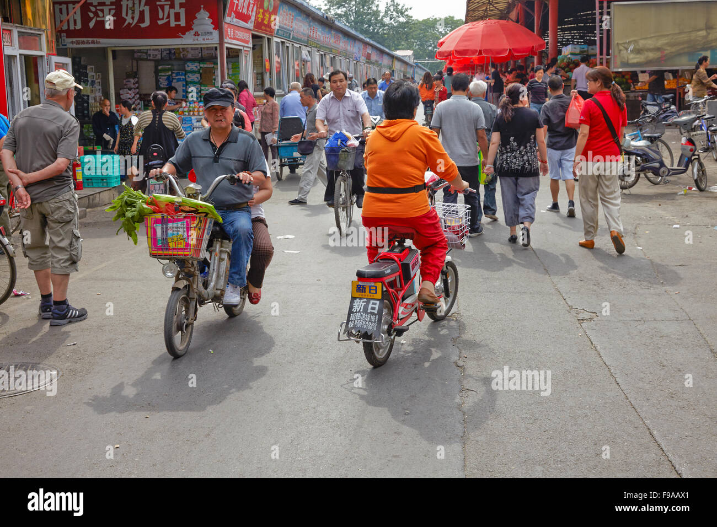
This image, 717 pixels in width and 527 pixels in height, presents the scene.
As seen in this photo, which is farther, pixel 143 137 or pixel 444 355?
pixel 143 137

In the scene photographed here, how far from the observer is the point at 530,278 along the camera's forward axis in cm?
758

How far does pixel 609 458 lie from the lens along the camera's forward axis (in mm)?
3844

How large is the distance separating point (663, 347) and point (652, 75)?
1924cm

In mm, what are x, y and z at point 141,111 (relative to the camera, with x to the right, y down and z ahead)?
(-5273, -3705, 18703)

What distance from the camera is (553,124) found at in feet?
35.1

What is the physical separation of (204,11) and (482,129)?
1120 cm

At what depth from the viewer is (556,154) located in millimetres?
10680

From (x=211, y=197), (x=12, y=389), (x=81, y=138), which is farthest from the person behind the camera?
(x=81, y=138)

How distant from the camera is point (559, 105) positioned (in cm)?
1062

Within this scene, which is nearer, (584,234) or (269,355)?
(269,355)

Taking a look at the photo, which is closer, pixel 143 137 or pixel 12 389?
pixel 12 389

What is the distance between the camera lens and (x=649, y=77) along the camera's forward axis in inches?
873

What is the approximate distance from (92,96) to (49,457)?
1572 cm

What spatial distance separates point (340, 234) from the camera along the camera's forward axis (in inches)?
383

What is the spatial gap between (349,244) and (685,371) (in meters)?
4.94

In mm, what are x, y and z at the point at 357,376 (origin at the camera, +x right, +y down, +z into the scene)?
(-9, 748, 5082)

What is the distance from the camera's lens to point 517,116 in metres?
8.77

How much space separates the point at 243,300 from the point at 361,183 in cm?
408

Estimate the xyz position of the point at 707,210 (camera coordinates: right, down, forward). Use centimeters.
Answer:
(491, -74, 1084)

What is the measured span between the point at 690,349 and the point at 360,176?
221 inches

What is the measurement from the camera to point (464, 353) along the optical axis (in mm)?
5512

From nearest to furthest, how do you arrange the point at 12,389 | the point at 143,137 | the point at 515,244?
the point at 12,389 → the point at 515,244 → the point at 143,137
